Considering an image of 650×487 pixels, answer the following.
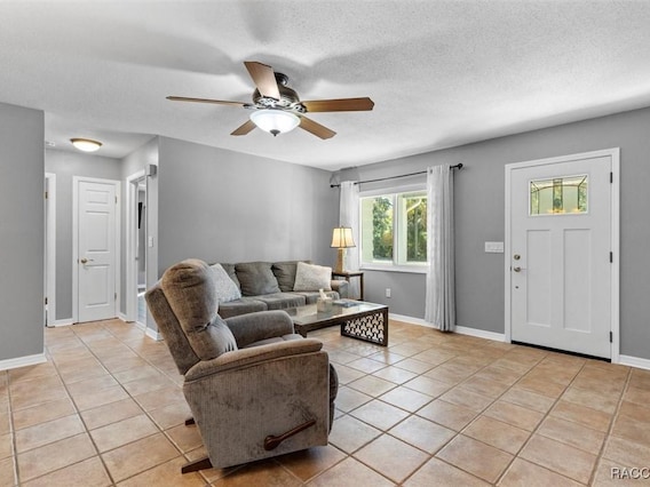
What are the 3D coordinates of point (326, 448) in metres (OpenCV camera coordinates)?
(0.01, 1.18, 1.98)

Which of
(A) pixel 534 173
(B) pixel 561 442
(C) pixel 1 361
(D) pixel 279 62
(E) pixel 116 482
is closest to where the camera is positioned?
(E) pixel 116 482

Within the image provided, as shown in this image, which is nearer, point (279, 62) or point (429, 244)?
point (279, 62)

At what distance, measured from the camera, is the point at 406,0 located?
1.83m

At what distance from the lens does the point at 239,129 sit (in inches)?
122

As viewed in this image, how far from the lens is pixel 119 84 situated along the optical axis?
2840 mm

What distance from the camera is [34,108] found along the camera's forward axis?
3.40 m

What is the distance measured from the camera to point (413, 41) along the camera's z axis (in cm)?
220

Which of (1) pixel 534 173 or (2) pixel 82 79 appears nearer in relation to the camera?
(2) pixel 82 79

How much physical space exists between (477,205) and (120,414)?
421 cm

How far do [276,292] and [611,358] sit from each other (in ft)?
12.4

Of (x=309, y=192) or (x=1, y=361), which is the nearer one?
(x=1, y=361)

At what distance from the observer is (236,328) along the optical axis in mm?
2497

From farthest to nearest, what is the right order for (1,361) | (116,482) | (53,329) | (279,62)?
1. (53,329)
2. (1,361)
3. (279,62)
4. (116,482)

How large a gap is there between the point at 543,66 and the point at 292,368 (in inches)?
106

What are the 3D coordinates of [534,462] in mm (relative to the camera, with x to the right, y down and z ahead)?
(1136, 1185, 1855)

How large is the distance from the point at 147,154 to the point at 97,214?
1451 millimetres

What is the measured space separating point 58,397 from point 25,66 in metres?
2.50

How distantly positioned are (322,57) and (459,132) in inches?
87.7

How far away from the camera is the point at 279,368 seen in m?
1.76

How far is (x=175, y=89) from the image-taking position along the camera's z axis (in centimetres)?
291

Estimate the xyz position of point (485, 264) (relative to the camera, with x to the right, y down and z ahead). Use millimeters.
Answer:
(2001, 264, 4274)

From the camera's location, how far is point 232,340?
2098 mm
